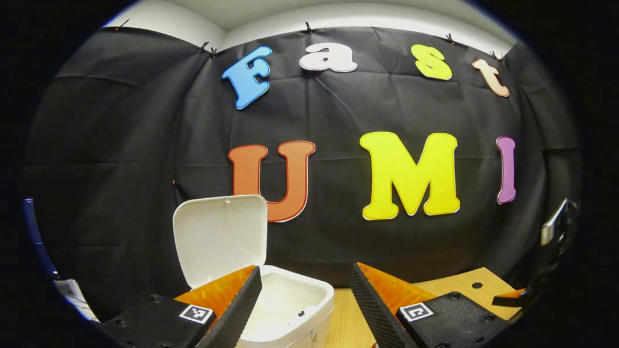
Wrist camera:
Next: the spot at pixel <200, 126> or the spot at pixel <331, 249>, which is closer to the camera? Answer: spot at pixel <331, 249>
Is the spot at pixel <286, 244> in excess of 0.3 metres from the lens? Yes or no? Answer: yes
Now find how far the spot at pixel <286, 244> is from the spot at pixel <405, 168>. Use metres. Digits only. Answer: 0.492
If you stretched a string from the spot at pixel <391, 88> straight to the spot at pixel <200, 126>, how long would it be in metres? Digits only. Answer: 0.799
What's the depth of the spot at pixel <380, 215> in this frame in metres? Digits only. Answer: 0.564
